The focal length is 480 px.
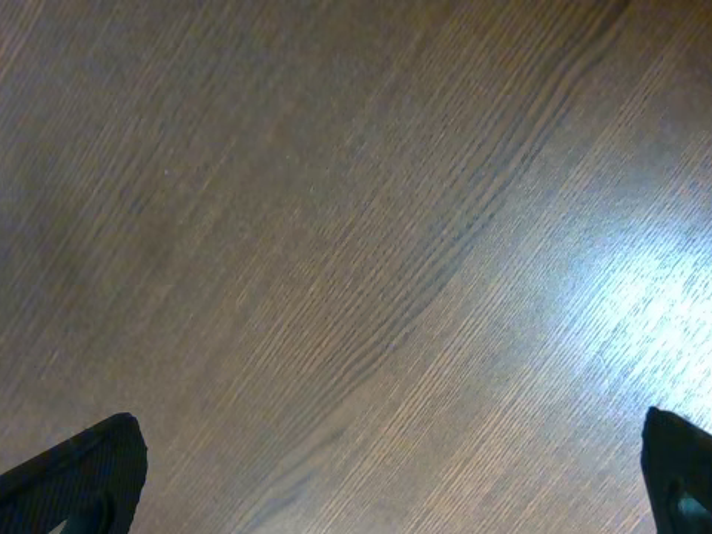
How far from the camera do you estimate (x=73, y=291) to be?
0.290 m

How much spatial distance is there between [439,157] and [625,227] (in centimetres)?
11.8

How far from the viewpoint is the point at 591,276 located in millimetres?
282

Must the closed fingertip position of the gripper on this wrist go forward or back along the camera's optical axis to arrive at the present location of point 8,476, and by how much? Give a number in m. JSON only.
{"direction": "back", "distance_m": 0.025}

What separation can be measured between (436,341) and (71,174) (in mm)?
235

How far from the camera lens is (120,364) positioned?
0.964ft

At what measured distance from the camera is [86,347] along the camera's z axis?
0.293 metres

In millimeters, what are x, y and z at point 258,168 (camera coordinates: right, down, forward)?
(-56, -57, 280)

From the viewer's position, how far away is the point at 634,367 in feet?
0.941

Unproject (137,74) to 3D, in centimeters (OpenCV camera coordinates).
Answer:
(-12.4, -10.9, 27.6)

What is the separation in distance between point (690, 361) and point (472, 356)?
13.5cm

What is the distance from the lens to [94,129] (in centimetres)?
28.0

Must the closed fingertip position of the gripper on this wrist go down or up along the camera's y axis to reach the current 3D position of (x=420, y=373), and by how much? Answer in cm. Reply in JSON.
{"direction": "down", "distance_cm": 3.0}

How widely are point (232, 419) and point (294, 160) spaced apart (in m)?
0.160

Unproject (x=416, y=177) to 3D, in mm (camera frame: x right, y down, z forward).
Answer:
(35, -52, 278)

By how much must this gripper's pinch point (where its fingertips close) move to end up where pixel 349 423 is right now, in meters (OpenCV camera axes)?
(-0.007, 0.061, 0.200)

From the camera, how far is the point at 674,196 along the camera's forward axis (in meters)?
0.276

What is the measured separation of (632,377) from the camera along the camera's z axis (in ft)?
0.944

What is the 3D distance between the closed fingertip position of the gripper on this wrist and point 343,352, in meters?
0.196

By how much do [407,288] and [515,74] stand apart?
0.452 ft

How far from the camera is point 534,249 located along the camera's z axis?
0.922 feet

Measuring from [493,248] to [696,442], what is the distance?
0.210 m
